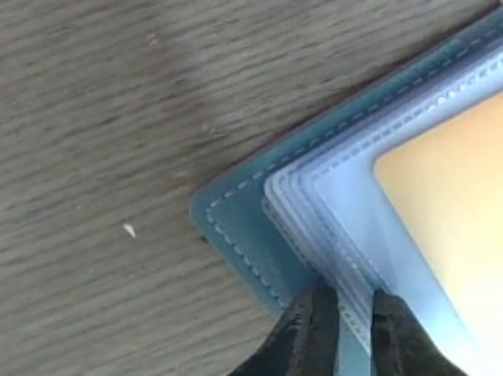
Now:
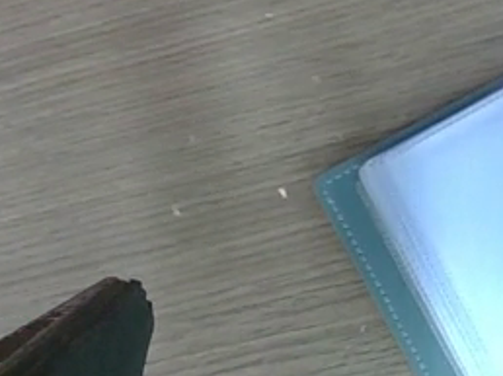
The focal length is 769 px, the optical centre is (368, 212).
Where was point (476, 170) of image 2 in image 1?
[453, 172]
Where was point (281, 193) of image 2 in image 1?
[127, 232]
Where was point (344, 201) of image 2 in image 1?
[241, 227]
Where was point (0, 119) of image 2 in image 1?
out of view
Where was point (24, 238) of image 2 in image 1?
out of view
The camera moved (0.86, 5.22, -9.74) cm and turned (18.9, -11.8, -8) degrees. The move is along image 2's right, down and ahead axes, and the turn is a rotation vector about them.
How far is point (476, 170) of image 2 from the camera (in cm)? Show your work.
Same point in image 1: (453, 172)
Lens distortion: small
Corrected for the turn = (453, 172) rotated by (-18.9, 11.8, 8) degrees = (614, 461)
Parallax in y = 461 - 170 = 291 px
Pixels from centre = 461 - 212 = 249 px
Depth = (focal length · move down - pixels from centre · move ahead) / parallax = (769 · 5.22 - 249 · (-9.74)) / 291 = (4014.18 - (-2425.26)) / 291 = 6439.44 / 291 = 22.1 cm
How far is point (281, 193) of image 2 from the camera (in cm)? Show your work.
Same point in image 1: (127, 232)
Lens distortion: small
Corrected for the turn = (127, 232) rotated by (-18.9, 11.8, 8) degrees = (266, 467)
Parallax in y = 467 - 193 = 274 px
Pixels from centre = 467 - 212 = 255 px
Depth = (focal length · move down - pixels from centre · move ahead) / parallax = (769 · 5.22 - 255 · (-9.74)) / 274 = (4014.18 - (-2483.7)) / 274 = 6497.88 / 274 = 23.7 cm
